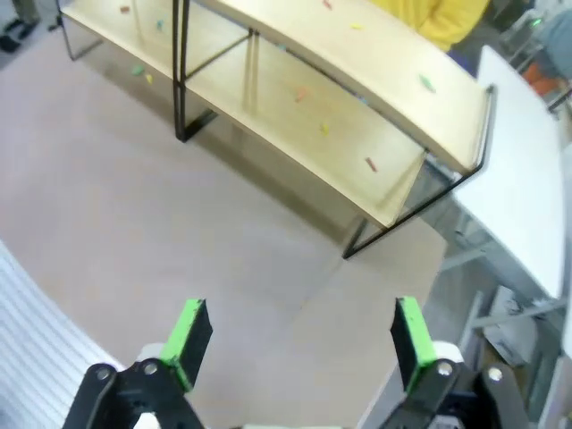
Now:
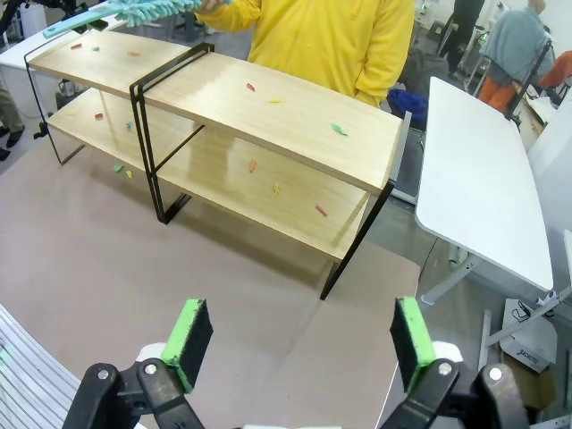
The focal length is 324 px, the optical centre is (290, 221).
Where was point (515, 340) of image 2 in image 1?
[499, 329]
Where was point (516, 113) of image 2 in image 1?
[557, 109]
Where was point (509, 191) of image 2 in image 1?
[540, 186]
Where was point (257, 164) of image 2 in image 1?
[307, 94]
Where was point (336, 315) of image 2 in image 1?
[357, 279]
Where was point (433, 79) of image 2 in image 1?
[486, 48]
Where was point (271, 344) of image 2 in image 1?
[284, 301]
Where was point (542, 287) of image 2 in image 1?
[550, 294]
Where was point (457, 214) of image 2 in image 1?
[490, 196]
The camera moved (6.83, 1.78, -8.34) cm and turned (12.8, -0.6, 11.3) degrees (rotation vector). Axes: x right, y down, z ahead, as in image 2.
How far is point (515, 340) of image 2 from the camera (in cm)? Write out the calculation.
In image 1: (499, 329)
Lens distortion: too large to triangulate
Depth ≈ 135.6 cm
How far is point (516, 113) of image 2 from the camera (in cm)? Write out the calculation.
In image 1: (557, 109)
Lens distortion: too large to triangulate
Depth ≈ 185.4 cm
